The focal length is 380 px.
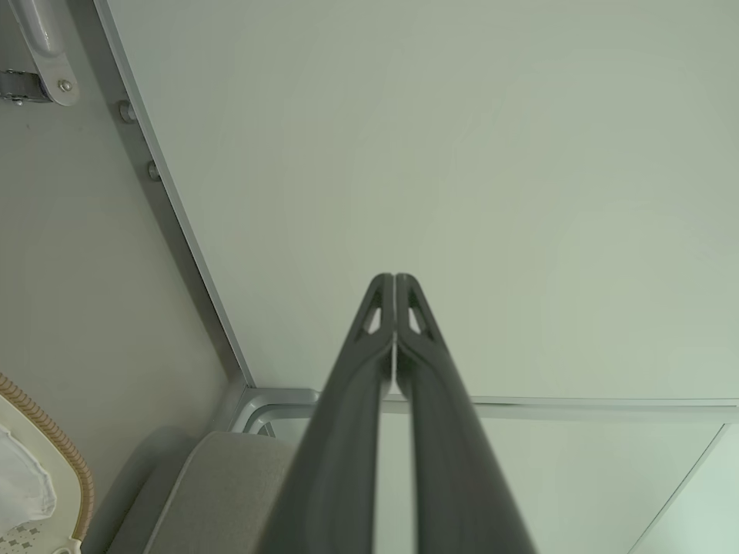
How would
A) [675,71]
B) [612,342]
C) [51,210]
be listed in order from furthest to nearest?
[612,342], [51,210], [675,71]

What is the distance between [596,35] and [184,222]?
2.269 feet

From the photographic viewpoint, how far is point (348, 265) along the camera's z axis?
0.697 metres

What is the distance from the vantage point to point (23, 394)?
338mm

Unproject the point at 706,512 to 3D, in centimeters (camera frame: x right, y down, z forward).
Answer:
(100.4, 70.7, 104.6)

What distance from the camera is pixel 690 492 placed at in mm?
989

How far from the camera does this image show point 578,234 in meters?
0.593

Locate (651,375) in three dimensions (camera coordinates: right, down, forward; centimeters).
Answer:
(60.1, 21.1, 76.7)

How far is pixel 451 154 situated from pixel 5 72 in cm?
54.9

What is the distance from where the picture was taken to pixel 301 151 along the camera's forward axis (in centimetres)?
57.6

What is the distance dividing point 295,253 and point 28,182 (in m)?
0.382

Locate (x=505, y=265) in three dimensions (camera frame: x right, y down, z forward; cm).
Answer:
(24.0, -2.2, 64.9)

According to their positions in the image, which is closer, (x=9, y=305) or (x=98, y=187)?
(x=9, y=305)

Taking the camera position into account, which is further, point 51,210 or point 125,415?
point 125,415

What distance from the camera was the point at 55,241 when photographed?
0.519 metres

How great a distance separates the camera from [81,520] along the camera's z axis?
0.394 metres

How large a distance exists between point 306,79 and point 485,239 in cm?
37.0

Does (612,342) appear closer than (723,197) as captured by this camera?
No

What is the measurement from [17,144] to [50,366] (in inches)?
11.57

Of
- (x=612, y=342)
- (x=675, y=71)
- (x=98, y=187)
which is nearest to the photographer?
(x=675, y=71)

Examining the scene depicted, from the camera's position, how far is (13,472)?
1.245ft

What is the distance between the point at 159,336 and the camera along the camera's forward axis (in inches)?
28.82

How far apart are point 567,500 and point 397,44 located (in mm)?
1268
